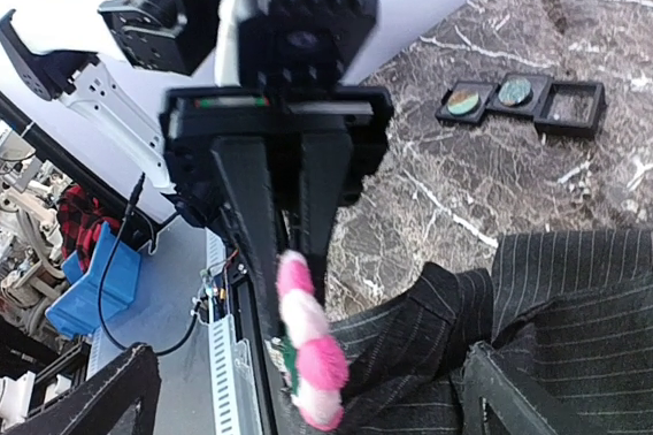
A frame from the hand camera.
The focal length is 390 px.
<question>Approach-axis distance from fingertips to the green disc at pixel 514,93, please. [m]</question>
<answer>0.36 metres</answer>
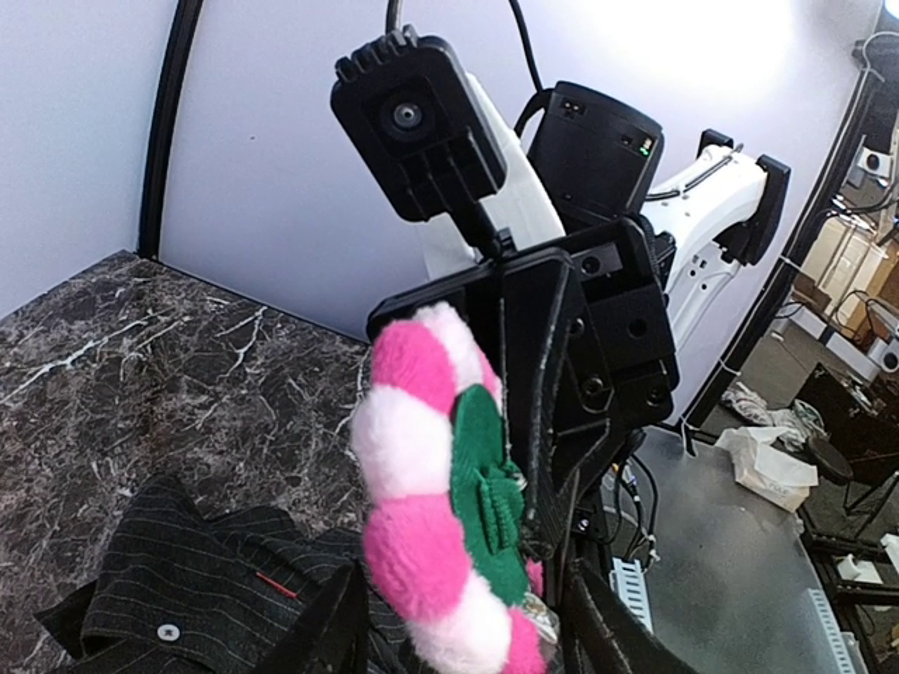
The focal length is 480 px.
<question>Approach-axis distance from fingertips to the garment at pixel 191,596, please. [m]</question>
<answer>0.07 metres</answer>
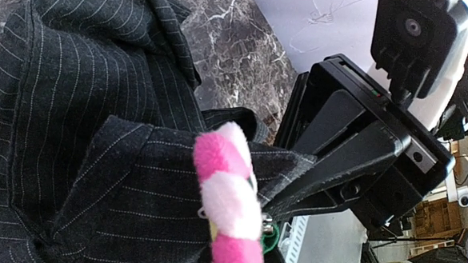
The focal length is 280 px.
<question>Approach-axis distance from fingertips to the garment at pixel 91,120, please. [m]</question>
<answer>0.07 metres</answer>
